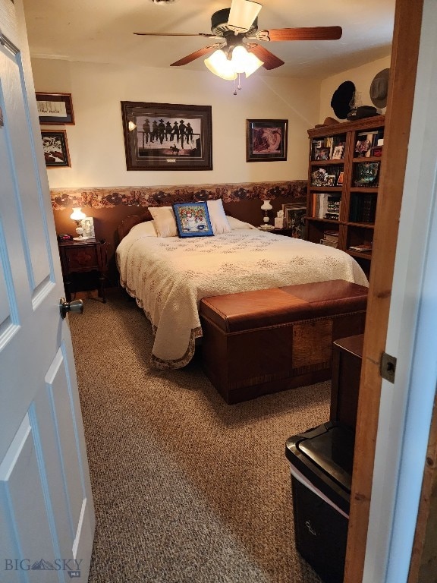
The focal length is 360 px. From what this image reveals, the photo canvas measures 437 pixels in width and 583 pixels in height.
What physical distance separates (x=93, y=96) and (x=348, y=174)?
2.93 meters

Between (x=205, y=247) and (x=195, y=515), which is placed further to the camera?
(x=205, y=247)

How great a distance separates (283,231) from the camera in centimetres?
468

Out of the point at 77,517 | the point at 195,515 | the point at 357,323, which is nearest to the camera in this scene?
the point at 77,517

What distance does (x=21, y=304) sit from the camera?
0.77m

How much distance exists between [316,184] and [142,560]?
4416 mm

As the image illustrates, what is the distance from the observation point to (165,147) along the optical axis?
4.30 metres

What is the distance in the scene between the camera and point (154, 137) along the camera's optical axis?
4227mm

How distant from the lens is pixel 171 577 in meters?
1.24

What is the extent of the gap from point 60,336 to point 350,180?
3.86 metres

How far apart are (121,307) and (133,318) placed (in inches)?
16.6

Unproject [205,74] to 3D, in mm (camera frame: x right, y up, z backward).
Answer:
(-148, 2558, -4281)

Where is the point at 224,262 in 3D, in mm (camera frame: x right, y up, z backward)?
(48, 218, -2711)

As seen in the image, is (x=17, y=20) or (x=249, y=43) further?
(x=249, y=43)

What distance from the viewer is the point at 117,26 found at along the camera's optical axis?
299 cm

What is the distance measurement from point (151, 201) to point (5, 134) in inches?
146

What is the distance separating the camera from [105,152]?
4.08 m

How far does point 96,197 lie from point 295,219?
2631 mm

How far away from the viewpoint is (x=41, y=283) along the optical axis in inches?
37.8

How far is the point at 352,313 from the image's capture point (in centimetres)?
237

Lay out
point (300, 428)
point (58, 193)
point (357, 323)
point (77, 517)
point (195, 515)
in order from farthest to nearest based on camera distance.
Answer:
point (58, 193)
point (357, 323)
point (300, 428)
point (195, 515)
point (77, 517)

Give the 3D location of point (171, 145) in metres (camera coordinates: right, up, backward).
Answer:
(-0.56, 1.74, -4.32)

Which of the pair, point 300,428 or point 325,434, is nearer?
point 325,434
